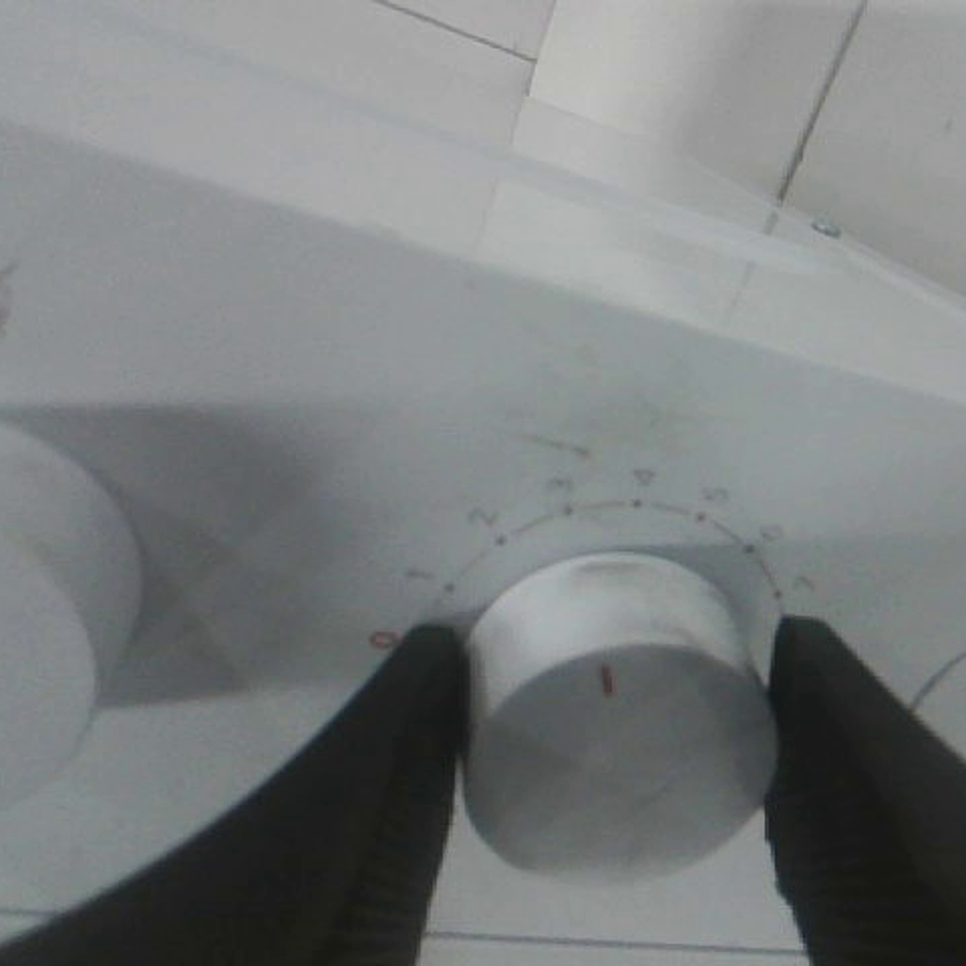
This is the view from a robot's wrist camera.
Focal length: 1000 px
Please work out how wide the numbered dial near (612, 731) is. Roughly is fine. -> 0.03 m
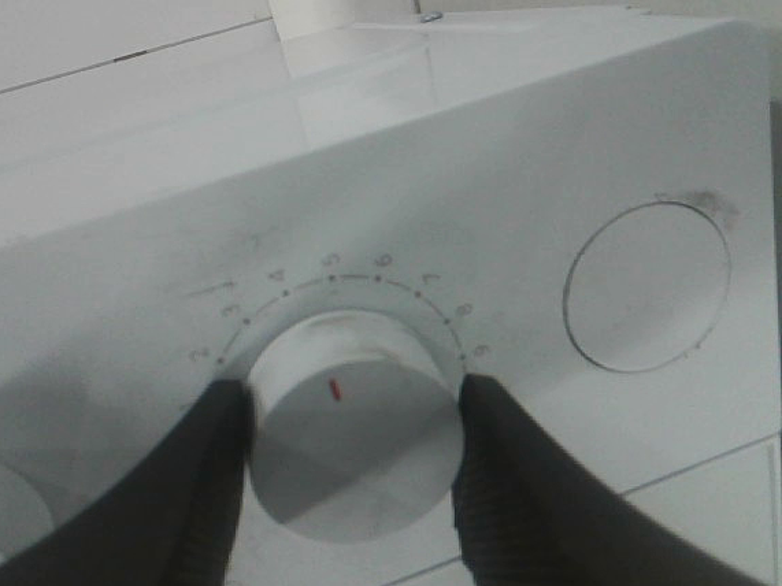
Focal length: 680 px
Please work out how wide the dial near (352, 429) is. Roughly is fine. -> 0.03 m
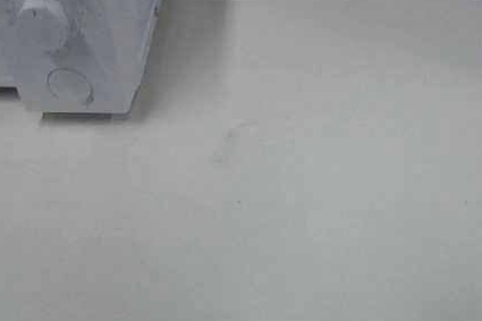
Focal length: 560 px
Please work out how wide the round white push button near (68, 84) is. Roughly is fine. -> 0.04 m
